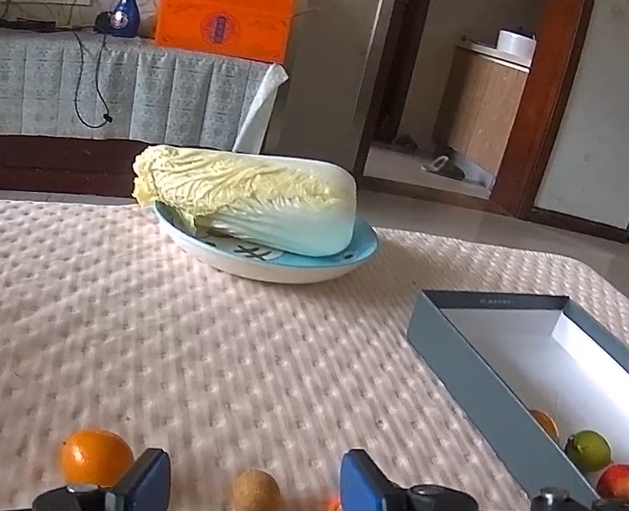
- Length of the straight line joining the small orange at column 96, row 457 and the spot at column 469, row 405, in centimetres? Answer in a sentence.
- The vector from the small orange at column 96, row 457 to the spot at column 469, row 405 has a length of 23.9 centimetres.
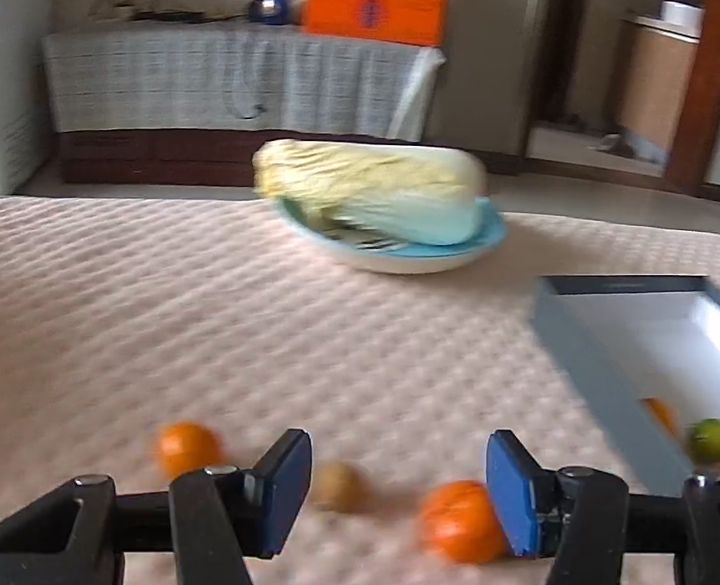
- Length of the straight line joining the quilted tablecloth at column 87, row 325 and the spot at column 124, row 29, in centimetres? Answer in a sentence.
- The vector from the quilted tablecloth at column 87, row 325 to the spot at column 124, row 29 has a length of 157.0 centimetres.
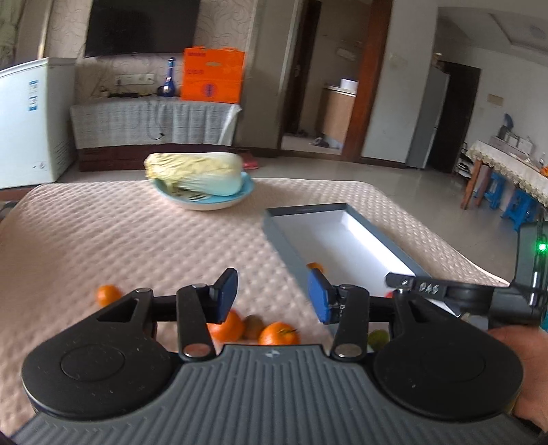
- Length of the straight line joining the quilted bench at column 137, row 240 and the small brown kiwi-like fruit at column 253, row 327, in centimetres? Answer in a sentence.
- The vector from the quilted bench at column 137, row 240 to the small brown kiwi-like fruit at column 253, row 327 has a length of 23.0 centimetres.
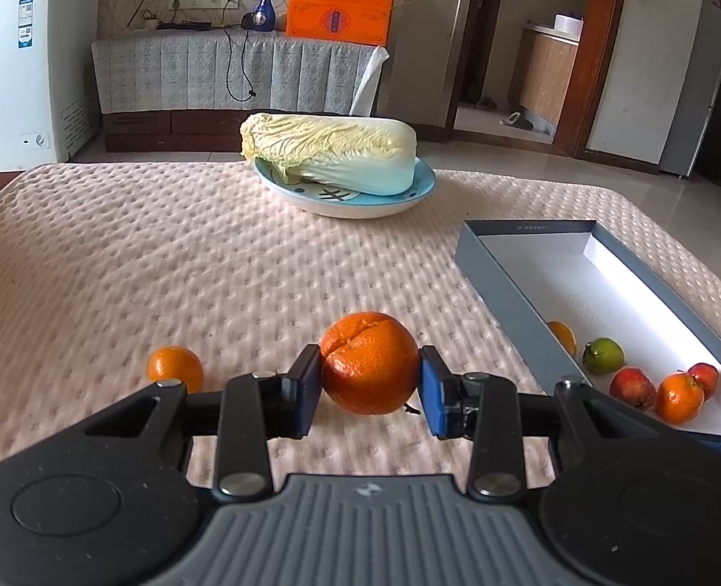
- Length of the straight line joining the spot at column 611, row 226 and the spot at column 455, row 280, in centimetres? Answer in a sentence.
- The vector from the spot at column 611, row 226 to the spot at column 455, row 280 has a length of 31.1 centimetres.
